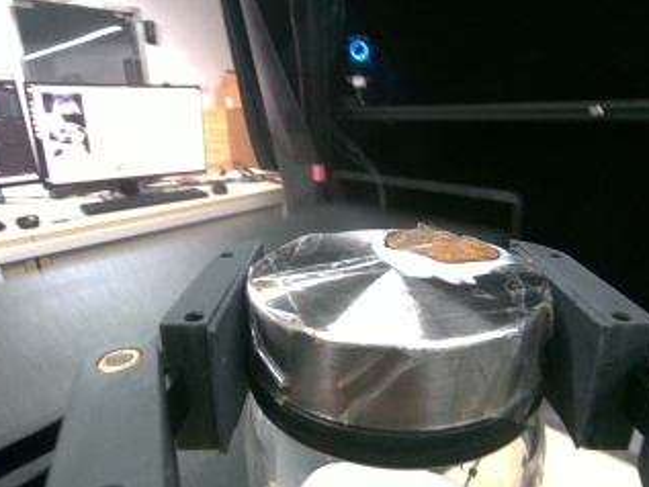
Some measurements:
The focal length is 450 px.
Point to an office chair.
I can't find the office chair in this picture.
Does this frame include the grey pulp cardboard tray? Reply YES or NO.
NO
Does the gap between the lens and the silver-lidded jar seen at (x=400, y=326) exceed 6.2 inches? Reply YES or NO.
NO
